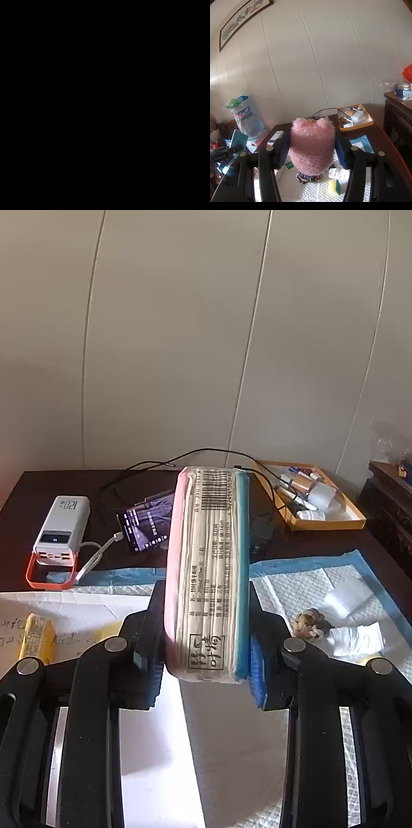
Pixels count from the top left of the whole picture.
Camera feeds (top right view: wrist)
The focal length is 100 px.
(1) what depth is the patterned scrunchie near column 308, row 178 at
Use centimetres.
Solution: Measured from the camera, the patterned scrunchie near column 308, row 178 is 26.7 centimetres away.
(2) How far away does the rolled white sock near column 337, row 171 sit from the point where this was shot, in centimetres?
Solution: From where the picture was taken, the rolled white sock near column 337, row 171 is about 26.4 centimetres away.
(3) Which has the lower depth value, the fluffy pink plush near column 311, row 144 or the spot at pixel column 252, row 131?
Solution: Comparing how far the fluffy pink plush near column 311, row 144 and the spot at pixel column 252, row 131 are from the camera, the nearer is the fluffy pink plush near column 311, row 144.
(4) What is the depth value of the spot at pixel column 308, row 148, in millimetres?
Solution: The spot at pixel column 308, row 148 is at a depth of 92 millimetres.
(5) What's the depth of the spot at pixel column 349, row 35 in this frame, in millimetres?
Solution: Looking through the camera, the spot at pixel column 349, row 35 is about 594 millimetres away.
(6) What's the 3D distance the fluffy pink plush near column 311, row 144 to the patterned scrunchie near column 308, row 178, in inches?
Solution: The Euclidean distance from the fluffy pink plush near column 311, row 144 to the patterned scrunchie near column 308, row 178 measures 11.5 inches.
